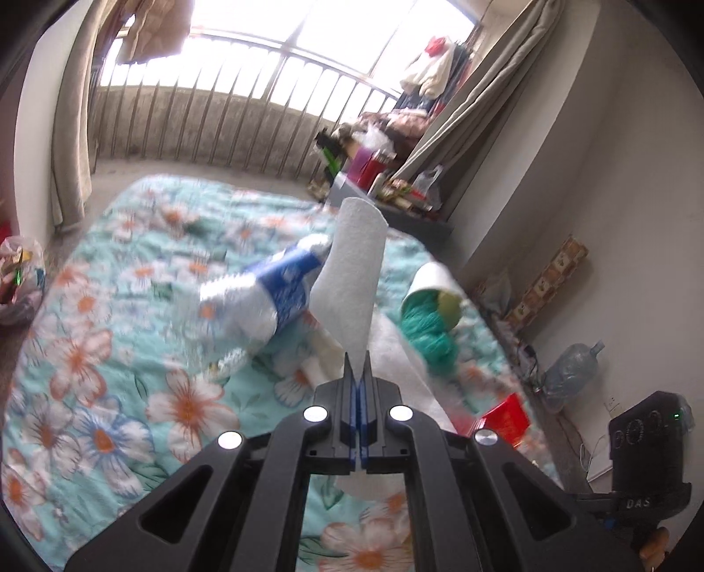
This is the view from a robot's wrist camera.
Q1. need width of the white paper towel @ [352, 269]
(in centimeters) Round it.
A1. 3 centimeters

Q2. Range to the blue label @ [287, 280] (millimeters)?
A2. The blue label @ [287, 280] sits about 207 millimeters away.

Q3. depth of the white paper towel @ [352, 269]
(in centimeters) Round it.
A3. Estimated at 13 centimeters.

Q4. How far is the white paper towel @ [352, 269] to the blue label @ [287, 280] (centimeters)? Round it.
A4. About 9 centimeters.

